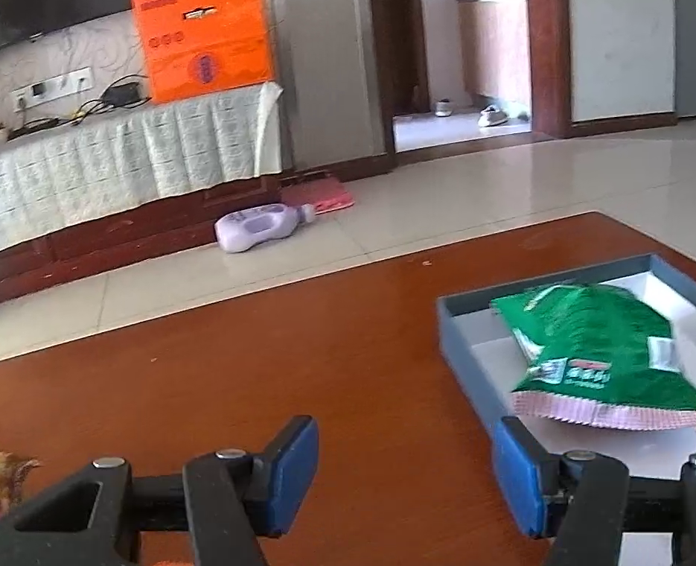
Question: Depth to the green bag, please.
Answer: 0.24 m

